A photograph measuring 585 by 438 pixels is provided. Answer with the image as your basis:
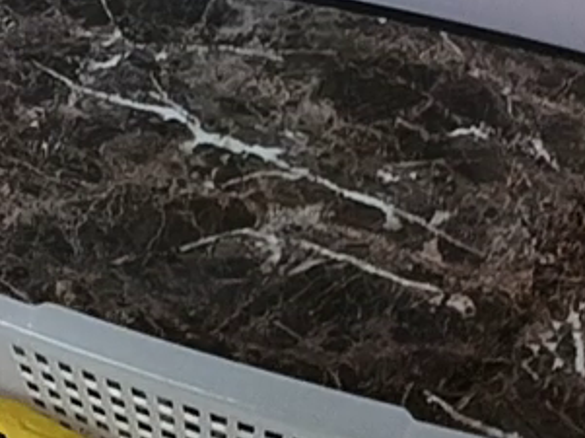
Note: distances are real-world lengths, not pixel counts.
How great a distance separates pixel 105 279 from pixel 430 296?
7.06 inches

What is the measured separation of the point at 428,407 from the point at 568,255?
129 mm

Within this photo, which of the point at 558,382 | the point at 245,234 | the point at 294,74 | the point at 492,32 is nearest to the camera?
the point at 558,382

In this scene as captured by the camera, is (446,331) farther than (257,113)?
No

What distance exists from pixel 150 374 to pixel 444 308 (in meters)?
0.185

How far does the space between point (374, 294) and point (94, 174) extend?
0.183 meters

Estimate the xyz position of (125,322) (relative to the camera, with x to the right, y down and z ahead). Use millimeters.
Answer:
(-89, 56, 348)

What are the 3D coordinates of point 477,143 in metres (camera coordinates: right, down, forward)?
(0.120, -0.048, 0.420)

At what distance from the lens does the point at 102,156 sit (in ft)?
1.327

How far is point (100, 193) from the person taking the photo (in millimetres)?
389

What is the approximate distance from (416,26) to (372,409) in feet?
1.096

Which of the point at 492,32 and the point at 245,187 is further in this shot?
the point at 492,32

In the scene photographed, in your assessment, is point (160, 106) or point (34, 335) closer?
point (34, 335)

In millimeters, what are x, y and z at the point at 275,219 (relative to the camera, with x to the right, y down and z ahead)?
(-10, 0, 385)

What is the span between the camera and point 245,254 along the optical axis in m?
0.372

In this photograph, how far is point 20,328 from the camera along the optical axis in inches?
9.30

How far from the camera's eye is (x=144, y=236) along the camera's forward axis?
0.376 metres

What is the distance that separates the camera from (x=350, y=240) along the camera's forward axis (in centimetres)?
37.9

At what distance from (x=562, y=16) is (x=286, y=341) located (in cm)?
32.8

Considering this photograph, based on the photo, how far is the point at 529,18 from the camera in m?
0.482

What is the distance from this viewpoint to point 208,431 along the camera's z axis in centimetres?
24.4

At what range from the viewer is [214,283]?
36.3 cm

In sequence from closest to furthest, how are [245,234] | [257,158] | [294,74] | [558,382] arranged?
1. [558,382]
2. [245,234]
3. [257,158]
4. [294,74]
